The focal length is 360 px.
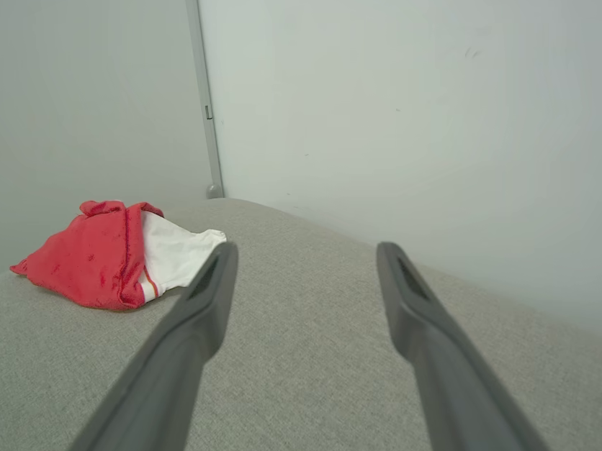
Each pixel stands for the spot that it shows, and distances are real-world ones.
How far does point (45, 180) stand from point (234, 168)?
444 mm

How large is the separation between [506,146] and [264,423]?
0.493 m

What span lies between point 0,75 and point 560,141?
929 mm

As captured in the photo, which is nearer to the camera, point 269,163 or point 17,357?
point 17,357

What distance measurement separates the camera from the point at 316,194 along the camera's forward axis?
804 mm

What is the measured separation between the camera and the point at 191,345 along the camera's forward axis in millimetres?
77

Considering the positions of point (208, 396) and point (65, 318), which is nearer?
point (208, 396)

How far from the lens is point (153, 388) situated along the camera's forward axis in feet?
0.214

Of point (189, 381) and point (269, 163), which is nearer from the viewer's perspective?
point (189, 381)

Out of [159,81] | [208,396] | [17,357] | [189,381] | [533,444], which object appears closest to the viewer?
[533,444]

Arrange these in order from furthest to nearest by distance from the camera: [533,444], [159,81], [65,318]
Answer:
[159,81] > [65,318] > [533,444]

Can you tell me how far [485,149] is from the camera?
1.748 ft

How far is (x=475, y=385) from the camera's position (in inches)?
2.47

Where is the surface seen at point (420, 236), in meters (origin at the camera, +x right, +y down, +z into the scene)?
(0.221, 0.019, 0.652)

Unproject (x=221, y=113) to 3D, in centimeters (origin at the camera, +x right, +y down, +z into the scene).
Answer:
(-21.5, -30.4, 95.0)

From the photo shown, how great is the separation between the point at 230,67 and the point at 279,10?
0.210 metres

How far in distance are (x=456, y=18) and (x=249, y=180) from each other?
2.013 ft

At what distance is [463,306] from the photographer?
0.382 meters

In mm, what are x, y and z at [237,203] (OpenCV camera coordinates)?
(-122, -44, 673)

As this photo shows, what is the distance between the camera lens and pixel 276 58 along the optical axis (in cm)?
75.7

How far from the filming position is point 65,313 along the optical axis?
1.205ft

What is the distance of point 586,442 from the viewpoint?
0.781 ft

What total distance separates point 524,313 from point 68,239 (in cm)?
55.8
